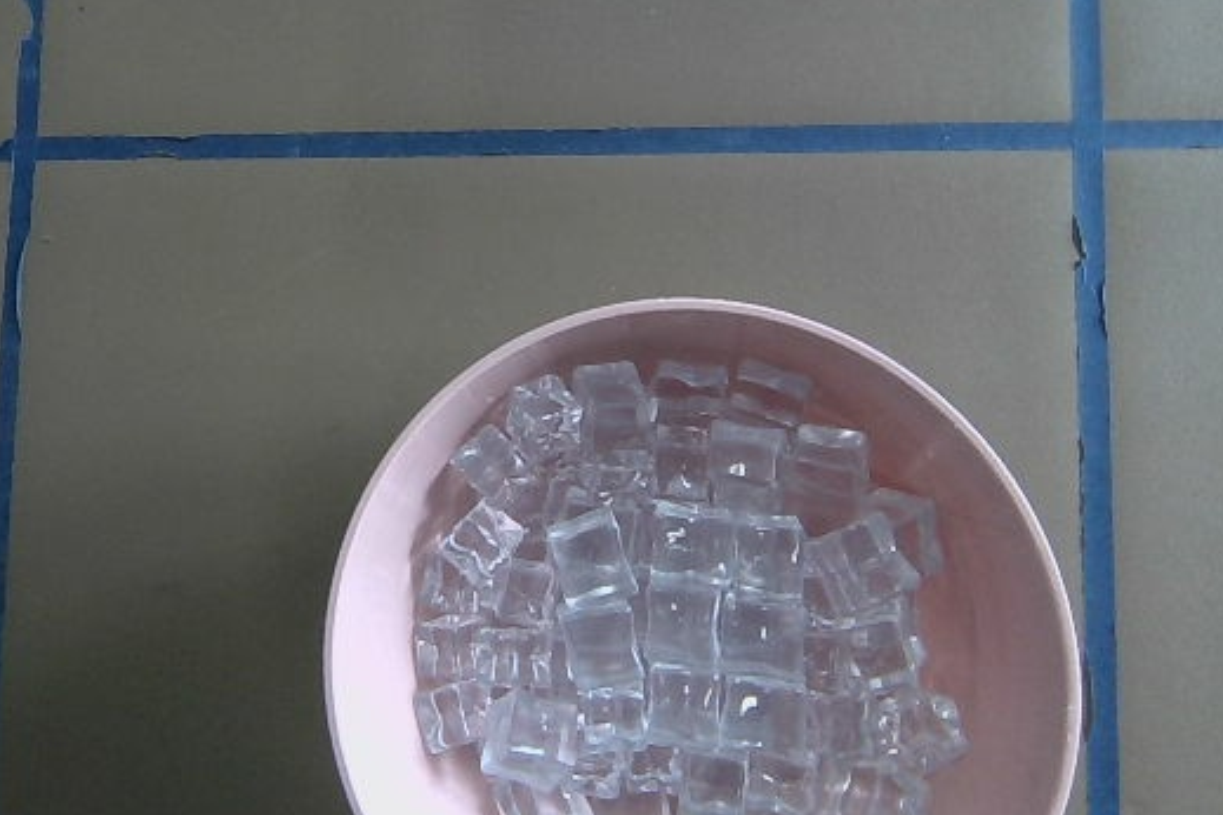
Quick one: depth of the round pink bowl? 31.6 centimeters.
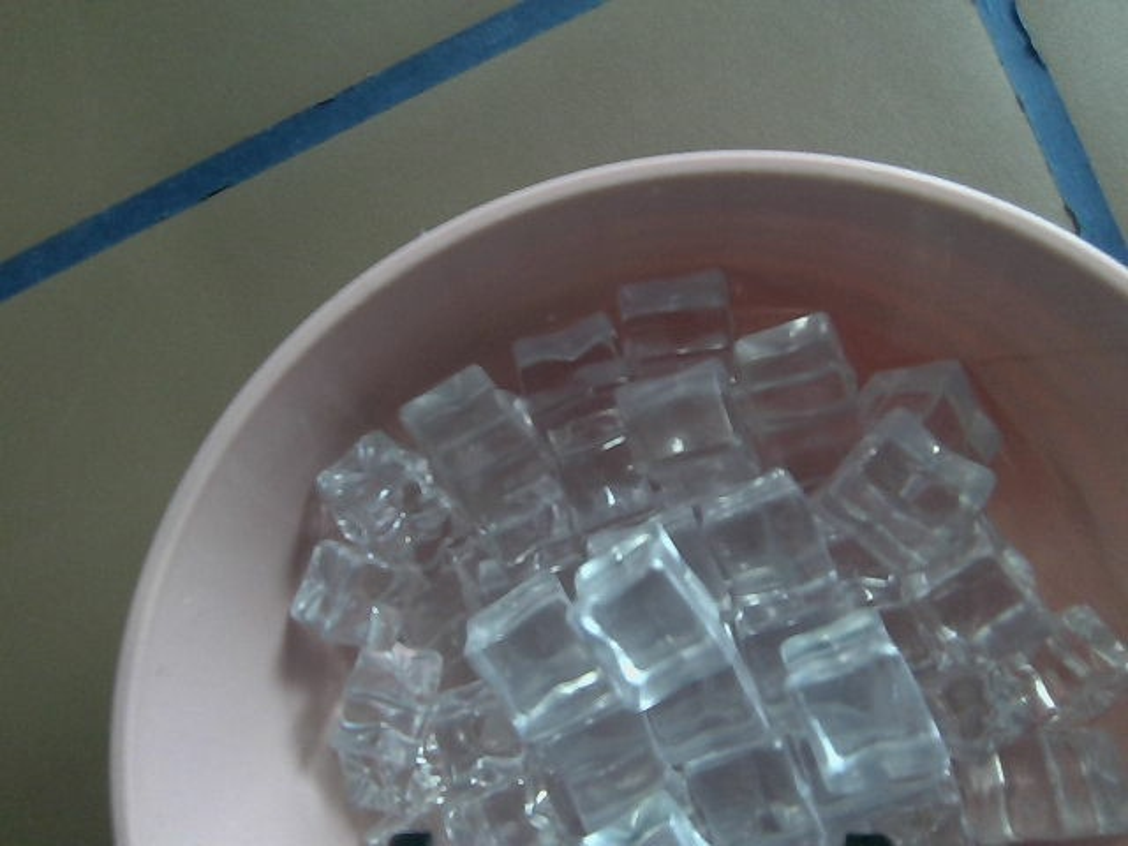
Quick one: depth of the round pink bowl? 14.2 centimeters.
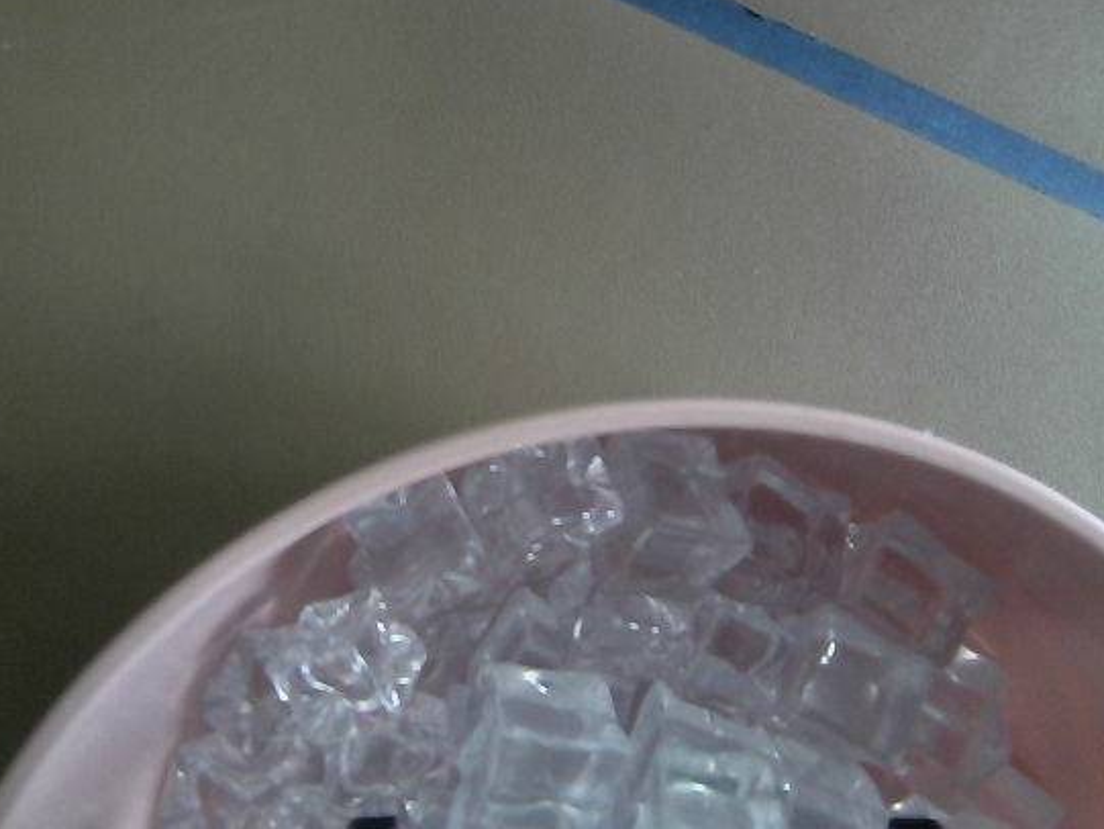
Quick one: depth of the ice located at <911, 589>? 17.3 centimeters.
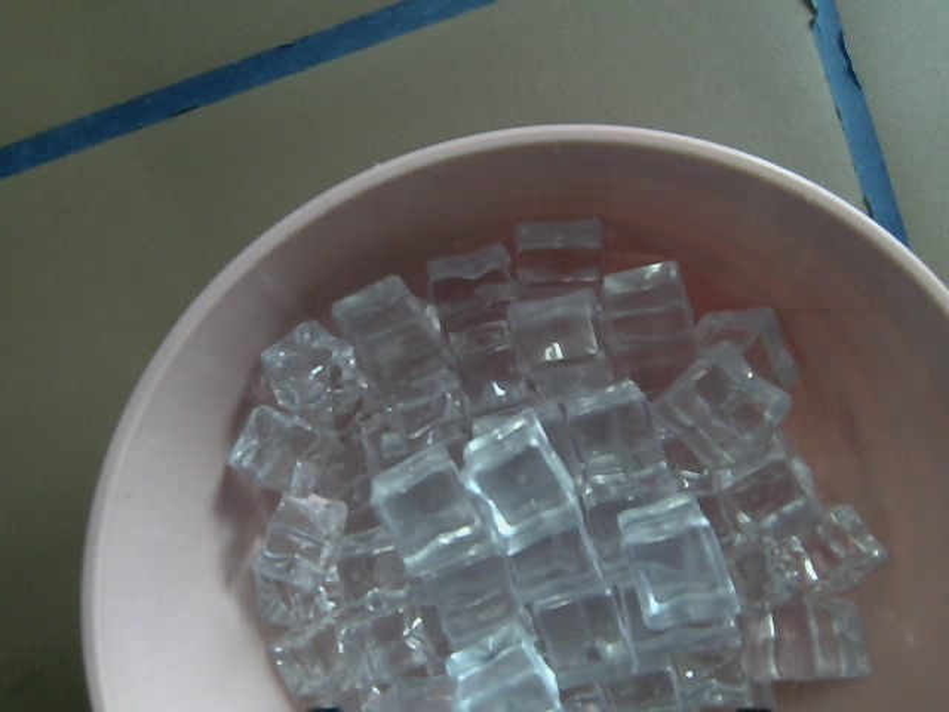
Quick one: depth of the ice located at <679, 577>? 16.7 centimeters.
